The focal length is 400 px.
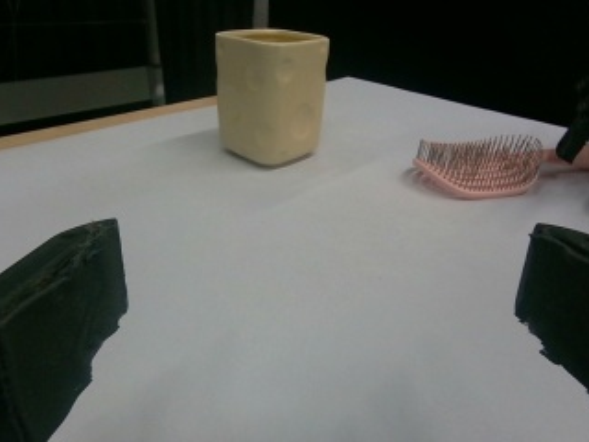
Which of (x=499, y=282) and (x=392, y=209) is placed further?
(x=392, y=209)

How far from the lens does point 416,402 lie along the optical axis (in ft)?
0.589

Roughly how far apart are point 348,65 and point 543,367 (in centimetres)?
121.8

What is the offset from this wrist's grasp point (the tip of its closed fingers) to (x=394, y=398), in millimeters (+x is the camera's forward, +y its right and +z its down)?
(66, 39, 72)

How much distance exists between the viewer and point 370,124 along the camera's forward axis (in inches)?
20.09

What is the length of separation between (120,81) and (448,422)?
1904 mm

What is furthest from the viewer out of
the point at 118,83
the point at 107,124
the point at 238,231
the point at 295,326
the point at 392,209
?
the point at 118,83

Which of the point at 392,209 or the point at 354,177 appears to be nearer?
the point at 392,209

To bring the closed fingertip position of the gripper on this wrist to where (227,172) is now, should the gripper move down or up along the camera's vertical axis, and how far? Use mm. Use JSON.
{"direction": "up", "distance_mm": 52}

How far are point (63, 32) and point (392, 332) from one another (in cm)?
197.7

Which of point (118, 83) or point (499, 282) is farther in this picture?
point (118, 83)

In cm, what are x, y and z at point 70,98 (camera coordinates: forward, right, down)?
(163.2, -93.3, -51.1)

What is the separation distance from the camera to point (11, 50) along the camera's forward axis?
155.7 centimetres

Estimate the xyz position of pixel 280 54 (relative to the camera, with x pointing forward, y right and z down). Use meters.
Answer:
(0.319, -0.011, -0.133)

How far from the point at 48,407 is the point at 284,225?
0.771 ft

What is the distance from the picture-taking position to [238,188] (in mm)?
340

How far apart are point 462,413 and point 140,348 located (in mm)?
151

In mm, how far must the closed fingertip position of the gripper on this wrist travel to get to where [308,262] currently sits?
147

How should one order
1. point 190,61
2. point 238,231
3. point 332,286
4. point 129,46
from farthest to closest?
point 190,61 > point 129,46 > point 238,231 > point 332,286

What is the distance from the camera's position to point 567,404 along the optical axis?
0.185 m

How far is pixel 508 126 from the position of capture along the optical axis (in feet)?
1.762

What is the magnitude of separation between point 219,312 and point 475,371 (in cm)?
13.3

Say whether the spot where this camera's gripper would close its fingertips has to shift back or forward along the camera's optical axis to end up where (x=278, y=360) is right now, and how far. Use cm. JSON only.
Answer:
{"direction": "forward", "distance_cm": 8.0}

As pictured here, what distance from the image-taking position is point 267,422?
16.5cm

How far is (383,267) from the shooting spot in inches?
10.24

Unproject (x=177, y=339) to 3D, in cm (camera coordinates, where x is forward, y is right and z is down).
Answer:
(19.9, -5.9, 6.0)

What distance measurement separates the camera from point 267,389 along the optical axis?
0.179m
